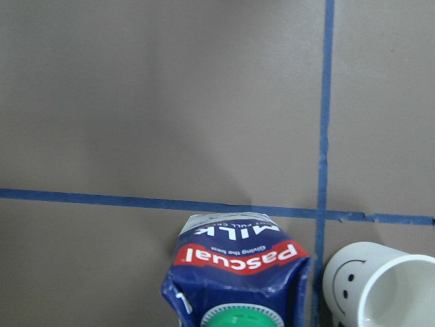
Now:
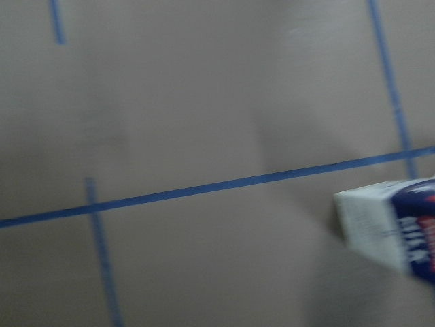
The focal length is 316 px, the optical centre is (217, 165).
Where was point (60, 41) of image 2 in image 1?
out of view
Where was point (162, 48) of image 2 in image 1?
[10, 12]
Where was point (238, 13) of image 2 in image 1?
out of view
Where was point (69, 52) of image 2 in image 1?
out of view
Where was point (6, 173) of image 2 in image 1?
out of view
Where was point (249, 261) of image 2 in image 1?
[38, 293]
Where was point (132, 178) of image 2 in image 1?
out of view
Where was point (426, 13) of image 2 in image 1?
[331, 52]
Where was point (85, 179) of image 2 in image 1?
out of view
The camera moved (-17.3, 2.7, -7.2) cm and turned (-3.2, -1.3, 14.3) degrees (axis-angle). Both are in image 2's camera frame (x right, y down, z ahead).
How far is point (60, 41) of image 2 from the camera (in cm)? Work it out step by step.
Match in image 1: out of view, so can't triangulate
Estimated depth ≈ 39.1 cm
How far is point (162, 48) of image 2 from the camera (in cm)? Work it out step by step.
Match in image 1: (10, 12)
Lens distortion: small
With the camera's turn undone = (10, 12) rotated by (3.2, 1.3, -14.3) degrees = (-18, 49)
Parallax in x = -18 − 162 = -180 px
Pixels from centre = -18 − 217 = -235 px
Depth = (focal length × move right − pixels from centre × move ahead) / parallax = (316 × (-17.3) − (-235) × (-7.2)) / (-180) = (-5466.8 − 1692) / (-180) = -7158.8 / (-180) = 39.8 cm
